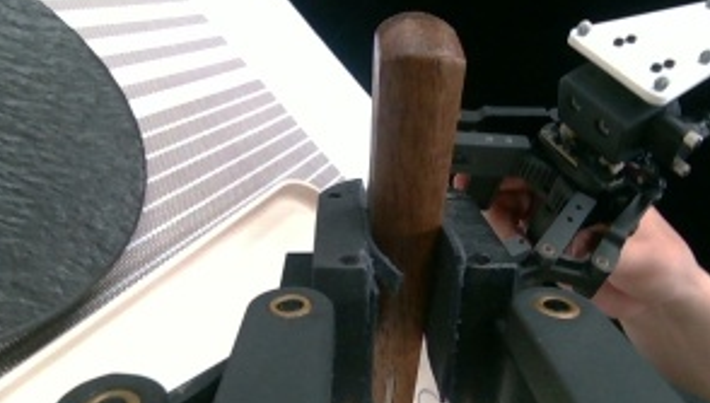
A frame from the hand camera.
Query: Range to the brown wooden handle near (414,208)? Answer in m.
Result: About 0.088 m
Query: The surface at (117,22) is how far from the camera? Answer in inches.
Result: About 13.2 in
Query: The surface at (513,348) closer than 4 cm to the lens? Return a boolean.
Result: False
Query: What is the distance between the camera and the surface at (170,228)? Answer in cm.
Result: About 27.3 cm
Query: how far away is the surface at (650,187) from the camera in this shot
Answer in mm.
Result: About 253 mm
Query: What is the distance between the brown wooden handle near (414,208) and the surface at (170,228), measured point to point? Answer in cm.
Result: About 21.4 cm
